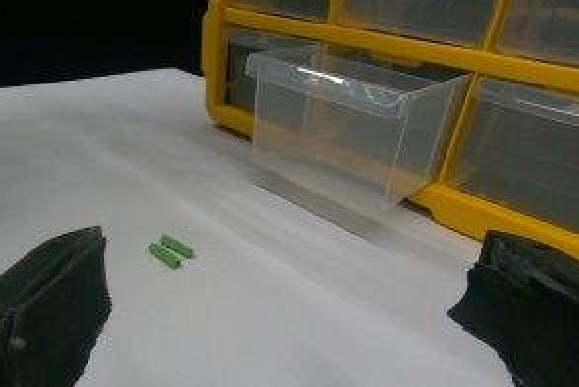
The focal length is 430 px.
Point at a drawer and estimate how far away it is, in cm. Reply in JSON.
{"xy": [340, 116], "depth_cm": 26.4}
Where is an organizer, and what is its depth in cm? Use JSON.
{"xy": [517, 57], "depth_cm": 26.2}
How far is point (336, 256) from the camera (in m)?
0.276
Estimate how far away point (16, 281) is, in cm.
7.2
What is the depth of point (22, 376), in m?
0.065
